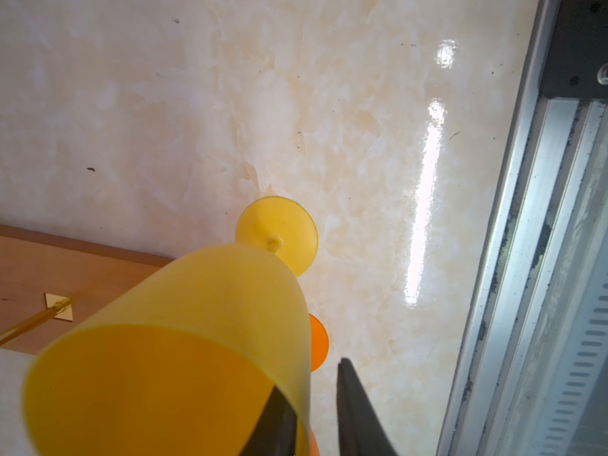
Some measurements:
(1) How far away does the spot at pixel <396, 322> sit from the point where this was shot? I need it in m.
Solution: It's about 0.243 m away.
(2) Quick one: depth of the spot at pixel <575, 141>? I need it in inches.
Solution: Maybe 7.3 in.
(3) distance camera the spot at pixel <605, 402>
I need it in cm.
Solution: Somewhere near 23.7 cm.
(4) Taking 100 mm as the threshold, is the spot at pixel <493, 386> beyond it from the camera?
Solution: Yes.
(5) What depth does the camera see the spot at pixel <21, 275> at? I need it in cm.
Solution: The depth is 24.9 cm.
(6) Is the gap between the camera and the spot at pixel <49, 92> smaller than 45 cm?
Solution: Yes.
